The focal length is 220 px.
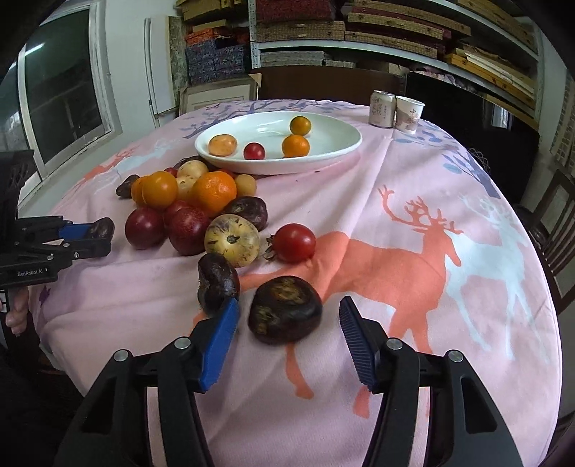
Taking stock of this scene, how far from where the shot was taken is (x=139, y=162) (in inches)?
13.71

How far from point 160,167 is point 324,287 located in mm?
341

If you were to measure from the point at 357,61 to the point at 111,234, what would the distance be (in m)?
1.48

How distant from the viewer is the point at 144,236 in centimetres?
17.4

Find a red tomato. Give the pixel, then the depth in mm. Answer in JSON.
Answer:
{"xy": [293, 242], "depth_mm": 158}

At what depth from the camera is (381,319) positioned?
129 mm

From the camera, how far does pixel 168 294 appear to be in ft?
0.47

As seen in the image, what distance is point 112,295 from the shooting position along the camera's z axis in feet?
0.45

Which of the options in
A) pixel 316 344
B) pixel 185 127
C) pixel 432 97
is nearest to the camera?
pixel 316 344

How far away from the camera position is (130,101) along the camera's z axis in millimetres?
932

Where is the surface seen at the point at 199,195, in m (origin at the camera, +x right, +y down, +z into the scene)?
(-0.081, -0.045, 0.187)

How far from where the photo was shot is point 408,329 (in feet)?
0.40

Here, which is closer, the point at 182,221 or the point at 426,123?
the point at 182,221

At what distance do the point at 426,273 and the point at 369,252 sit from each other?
0.169 ft

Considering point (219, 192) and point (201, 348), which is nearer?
point (201, 348)

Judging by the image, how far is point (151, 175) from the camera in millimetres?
177

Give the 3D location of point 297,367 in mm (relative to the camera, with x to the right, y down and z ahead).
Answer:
(5, 67, 108)

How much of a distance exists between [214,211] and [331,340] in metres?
0.15
